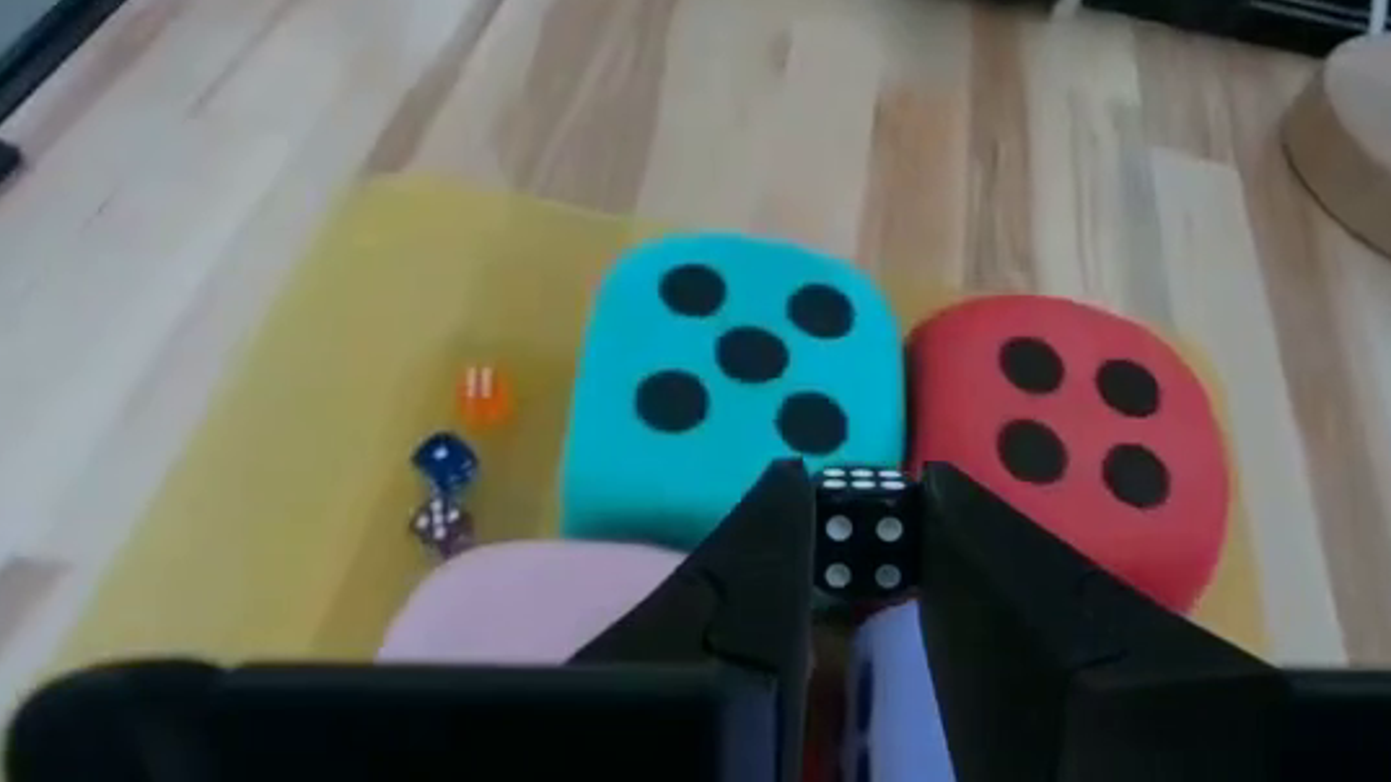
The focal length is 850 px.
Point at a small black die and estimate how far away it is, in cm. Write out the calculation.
Position in the image: (866, 493)
Edge pixels: (866, 467), (866, 599)
Span in the image = 599 - 467 = 132 px
Physical span ~ 1.6 cm
Distance from the camera = focal length * physical span / span in the image = 850 * 1.6 / 132 = 10.3 cm
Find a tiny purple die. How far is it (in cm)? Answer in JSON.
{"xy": [439, 526], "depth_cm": 24.3}
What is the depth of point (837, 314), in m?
0.213
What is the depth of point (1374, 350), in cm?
34.5
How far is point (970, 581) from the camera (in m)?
0.078
